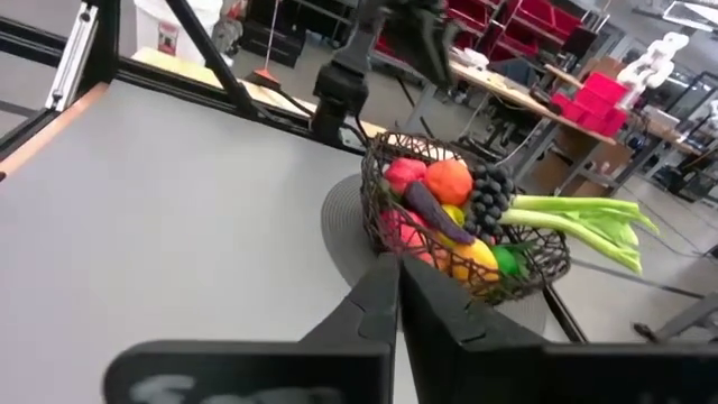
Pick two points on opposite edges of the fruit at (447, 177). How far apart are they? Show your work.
True span ≈ 6.8 cm
Edges: (434, 162), (466, 199)
Span in pixels = sqrt((466 - 434)^2 + (199 - 162)^2) = 49 px
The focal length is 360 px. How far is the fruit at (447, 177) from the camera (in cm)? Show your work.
Depth = focal length * true span / span in pixels = 360 * 6.8 / 49 = 50.0 cm
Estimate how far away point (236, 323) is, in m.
0.335
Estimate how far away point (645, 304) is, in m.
2.736
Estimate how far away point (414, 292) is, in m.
0.084
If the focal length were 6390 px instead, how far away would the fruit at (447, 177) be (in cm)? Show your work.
Depth = focal length * true span / span in pixels = 6390 * 6.8 / 49 = 886.8 cm
